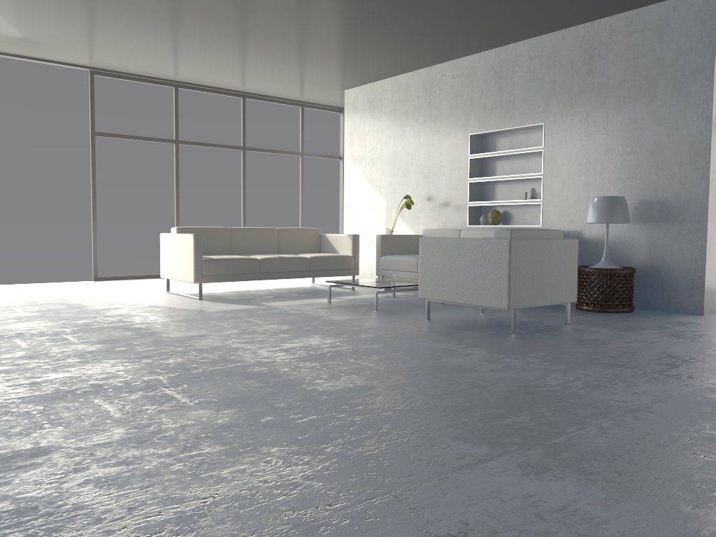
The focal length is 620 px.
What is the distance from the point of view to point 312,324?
421 centimetres

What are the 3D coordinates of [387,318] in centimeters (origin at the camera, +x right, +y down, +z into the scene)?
(21, 36, 451)

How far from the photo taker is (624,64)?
5.27m

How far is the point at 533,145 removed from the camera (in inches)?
246

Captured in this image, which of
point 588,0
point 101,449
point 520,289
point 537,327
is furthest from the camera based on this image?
point 588,0

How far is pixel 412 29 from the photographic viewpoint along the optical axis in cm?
573

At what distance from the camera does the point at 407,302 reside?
5.52 meters

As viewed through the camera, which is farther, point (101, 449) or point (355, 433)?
point (355, 433)

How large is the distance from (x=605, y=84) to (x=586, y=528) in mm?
4893

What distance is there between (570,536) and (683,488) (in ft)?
1.47

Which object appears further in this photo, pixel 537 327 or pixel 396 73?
pixel 396 73

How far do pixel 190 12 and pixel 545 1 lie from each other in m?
2.98

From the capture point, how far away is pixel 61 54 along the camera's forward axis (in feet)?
22.0

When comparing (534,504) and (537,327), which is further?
(537,327)

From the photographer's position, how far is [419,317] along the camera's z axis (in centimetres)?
459

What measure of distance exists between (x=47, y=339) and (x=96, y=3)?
121 inches

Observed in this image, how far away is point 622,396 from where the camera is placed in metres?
2.42

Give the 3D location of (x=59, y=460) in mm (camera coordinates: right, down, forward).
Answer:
(-824, 530, 1714)

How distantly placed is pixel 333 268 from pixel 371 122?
2.39 meters

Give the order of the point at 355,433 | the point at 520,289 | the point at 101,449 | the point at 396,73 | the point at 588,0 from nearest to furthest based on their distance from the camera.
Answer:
the point at 101,449, the point at 355,433, the point at 520,289, the point at 588,0, the point at 396,73

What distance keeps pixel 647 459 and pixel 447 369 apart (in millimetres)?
1186

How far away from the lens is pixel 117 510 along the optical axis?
1411 millimetres

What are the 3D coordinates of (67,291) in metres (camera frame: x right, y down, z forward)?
(-2.89, 0.23, 6.16)
